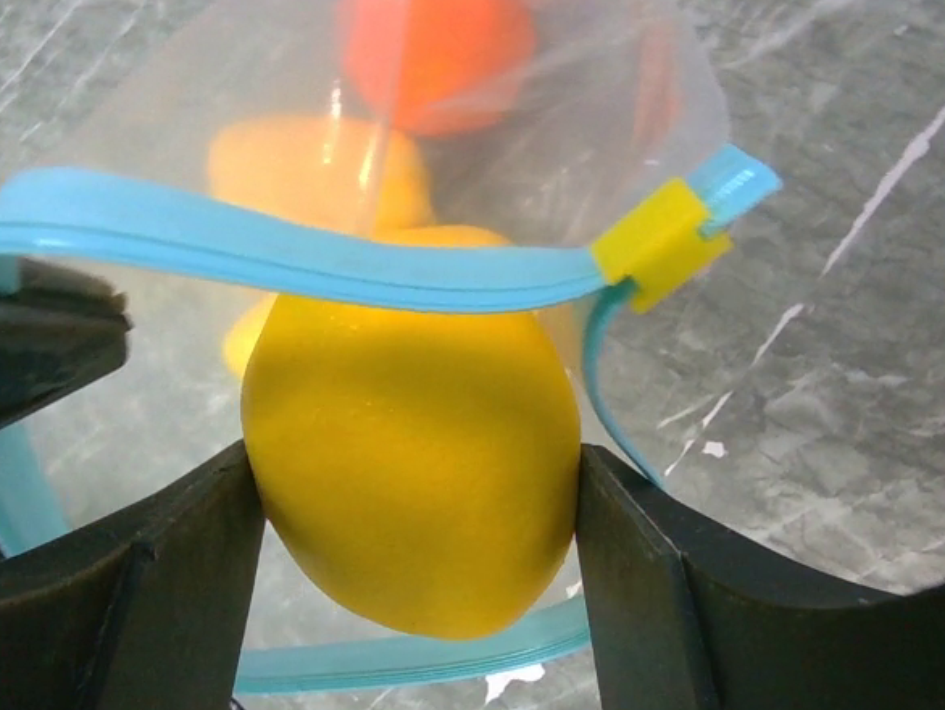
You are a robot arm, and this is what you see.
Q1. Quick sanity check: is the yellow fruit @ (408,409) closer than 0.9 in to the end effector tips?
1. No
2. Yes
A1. 1.

